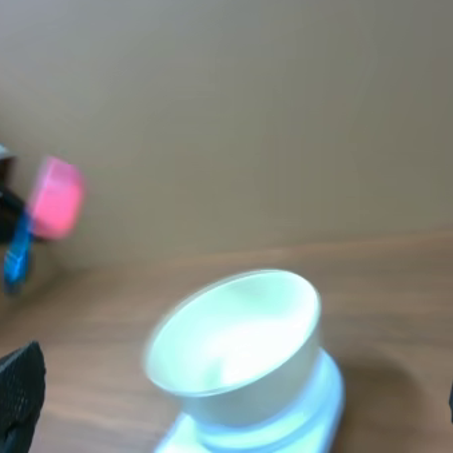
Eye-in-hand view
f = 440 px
Roughly how long would you say the pink scoop is?
2.8 in.

Can you measure the scale @ 297,430 to the pink scoop @ 60,187?
11.7 in.

